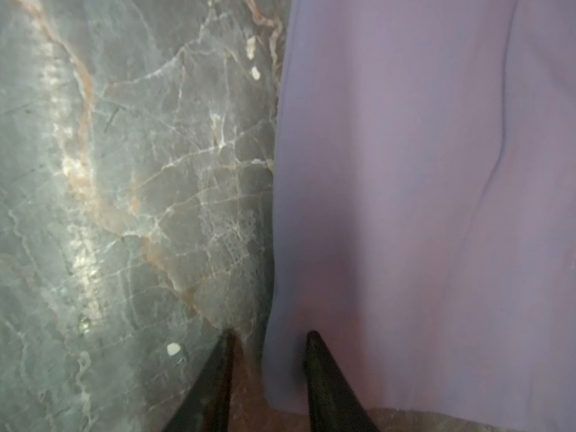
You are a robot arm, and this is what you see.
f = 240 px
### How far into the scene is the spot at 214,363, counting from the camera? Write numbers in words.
eight centimetres

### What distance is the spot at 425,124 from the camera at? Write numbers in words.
twelve centimetres

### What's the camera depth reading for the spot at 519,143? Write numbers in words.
fourteen centimetres

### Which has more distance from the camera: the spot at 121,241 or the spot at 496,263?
the spot at 496,263

